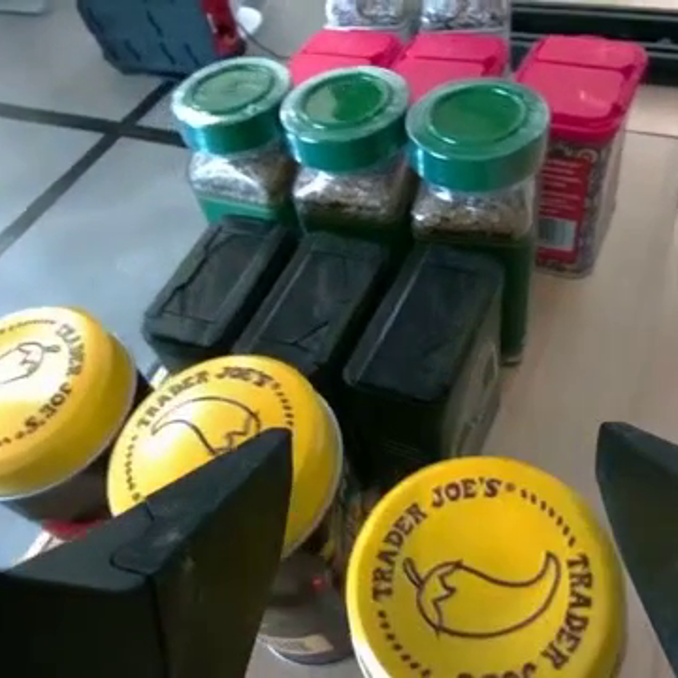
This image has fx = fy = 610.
Q1. Is the green lid at (483, 119) beyond where the jaws end up after a 200 mm advance along their pointing direction?
A1. nope

Q2. Lateral offset direction of the green lid at (483, 119) relative to the TCP: left or right?
A2. right

Q3. In which direction and by how much should the end effector translate sideways to align with the yellow lid at (31, 392)? (Unit: millimeters)
A3. 96 mm to the left

